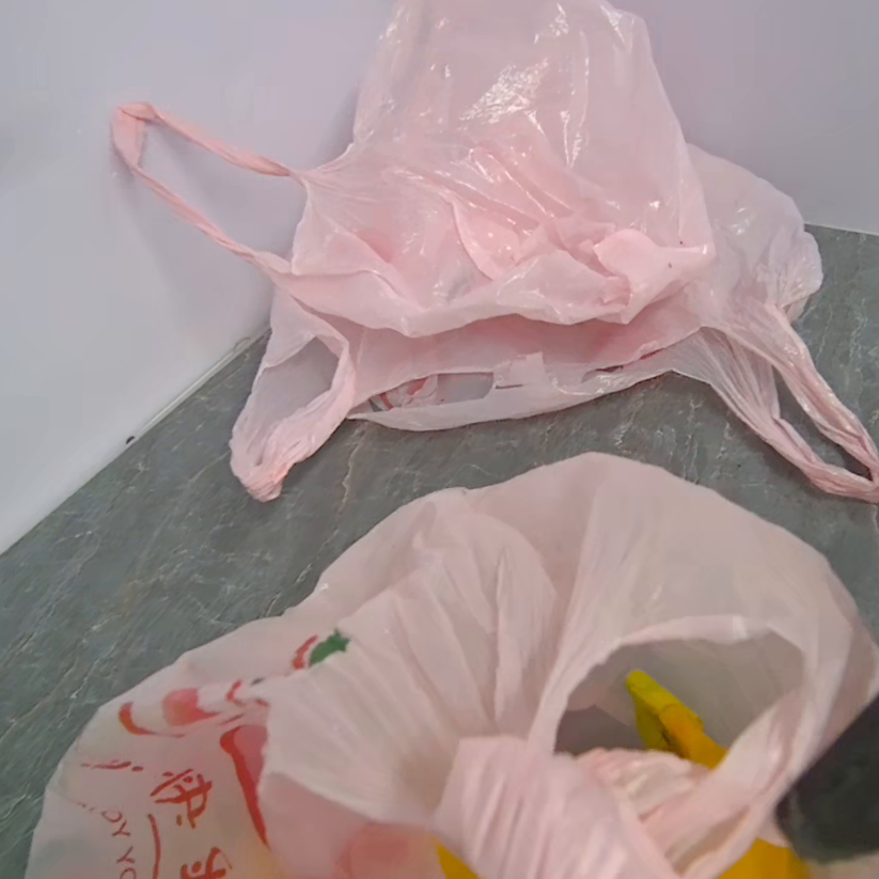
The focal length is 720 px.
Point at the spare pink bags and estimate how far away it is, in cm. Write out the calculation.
Position in the image: (502, 169)
Opposite edges: (263, 359), (758, 178)
Size in pixels = √((758 − 263)² + (359 − 178)²) = 527 px
True size ≈ 36.9 cm
Depth = focal length × true size / size in pixels = 720 × 36.9 / 527 = 50.4 cm
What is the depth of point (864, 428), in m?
0.418
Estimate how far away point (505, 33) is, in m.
0.523
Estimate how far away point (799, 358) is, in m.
0.423
